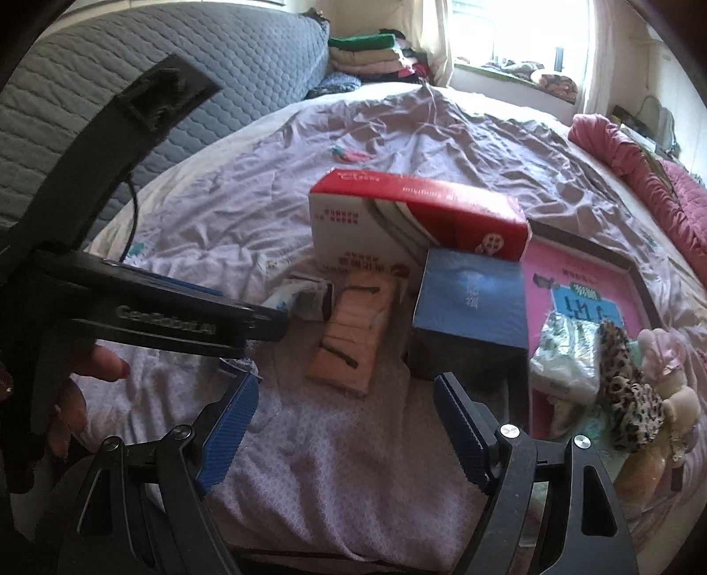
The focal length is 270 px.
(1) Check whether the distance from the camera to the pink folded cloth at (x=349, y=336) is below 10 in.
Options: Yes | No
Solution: Yes
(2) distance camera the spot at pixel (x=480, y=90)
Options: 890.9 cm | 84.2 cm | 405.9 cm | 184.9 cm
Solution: 184.9 cm
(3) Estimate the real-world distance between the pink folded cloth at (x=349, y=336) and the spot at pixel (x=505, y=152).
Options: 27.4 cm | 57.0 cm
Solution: 57.0 cm
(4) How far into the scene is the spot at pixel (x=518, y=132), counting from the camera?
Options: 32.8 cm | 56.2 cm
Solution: 56.2 cm
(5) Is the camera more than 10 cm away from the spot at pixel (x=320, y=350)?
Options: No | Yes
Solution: Yes
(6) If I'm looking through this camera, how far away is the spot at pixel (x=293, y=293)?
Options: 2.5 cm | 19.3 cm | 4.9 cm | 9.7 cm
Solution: 19.3 cm
